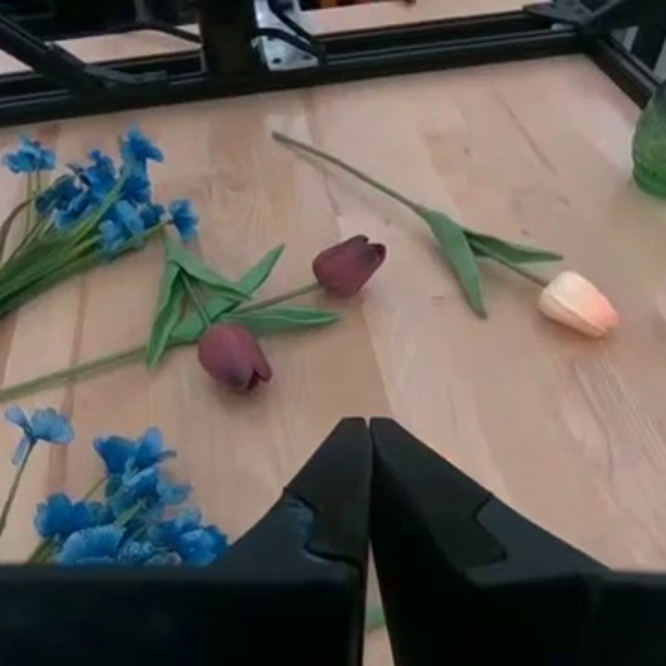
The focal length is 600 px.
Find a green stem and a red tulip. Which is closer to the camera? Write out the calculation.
Green stem: pixel (285, 139), depth ≈ 53.4 cm
Red tulip: pixel (346, 261), depth ≈ 38.3 cm
Compare the depths: 38.3 < 53.4
Answer: red tulip
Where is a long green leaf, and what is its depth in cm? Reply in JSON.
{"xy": [446, 230], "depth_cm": 42.2}
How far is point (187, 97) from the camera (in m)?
0.59
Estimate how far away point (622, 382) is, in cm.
35.1
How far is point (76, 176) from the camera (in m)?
0.45
